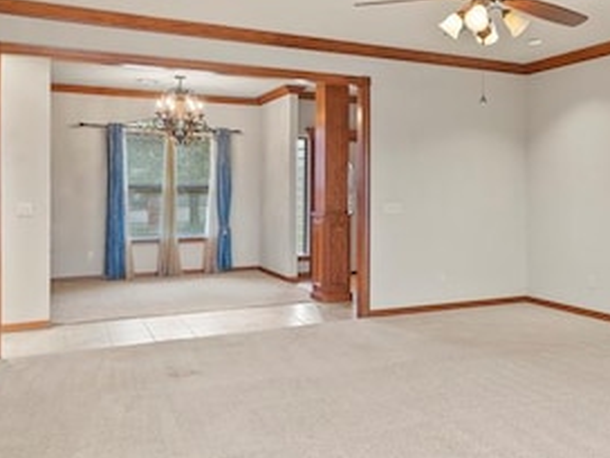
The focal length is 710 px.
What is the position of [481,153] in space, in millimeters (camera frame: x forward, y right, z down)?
(7332, 1883, -801)

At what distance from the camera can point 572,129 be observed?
22.1 ft

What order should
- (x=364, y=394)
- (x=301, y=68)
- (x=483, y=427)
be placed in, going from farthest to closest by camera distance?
1. (x=301, y=68)
2. (x=364, y=394)
3. (x=483, y=427)

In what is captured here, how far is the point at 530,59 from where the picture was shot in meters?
7.03

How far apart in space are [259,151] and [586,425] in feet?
26.6

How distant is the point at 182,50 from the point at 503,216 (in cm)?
366

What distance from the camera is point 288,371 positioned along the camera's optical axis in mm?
5178

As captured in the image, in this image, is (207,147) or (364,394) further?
(207,147)

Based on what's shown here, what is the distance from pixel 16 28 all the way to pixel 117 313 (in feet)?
10.6

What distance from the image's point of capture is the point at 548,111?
712 cm

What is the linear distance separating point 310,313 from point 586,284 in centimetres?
285

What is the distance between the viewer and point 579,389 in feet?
14.3

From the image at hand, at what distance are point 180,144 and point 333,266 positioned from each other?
142 inches

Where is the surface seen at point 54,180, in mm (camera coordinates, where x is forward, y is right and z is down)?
(10567, -3321, -689)

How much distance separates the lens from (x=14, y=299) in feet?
23.4

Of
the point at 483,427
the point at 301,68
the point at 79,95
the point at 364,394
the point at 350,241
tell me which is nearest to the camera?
the point at 483,427

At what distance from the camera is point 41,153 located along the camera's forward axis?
282 inches

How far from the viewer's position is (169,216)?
10.8m

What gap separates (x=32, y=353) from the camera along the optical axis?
6.14m

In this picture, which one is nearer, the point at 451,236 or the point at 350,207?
the point at 451,236

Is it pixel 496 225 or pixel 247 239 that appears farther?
pixel 247 239

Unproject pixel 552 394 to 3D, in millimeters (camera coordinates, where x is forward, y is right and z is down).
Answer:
(4297, 1556, 1037)

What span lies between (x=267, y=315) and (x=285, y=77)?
2459mm
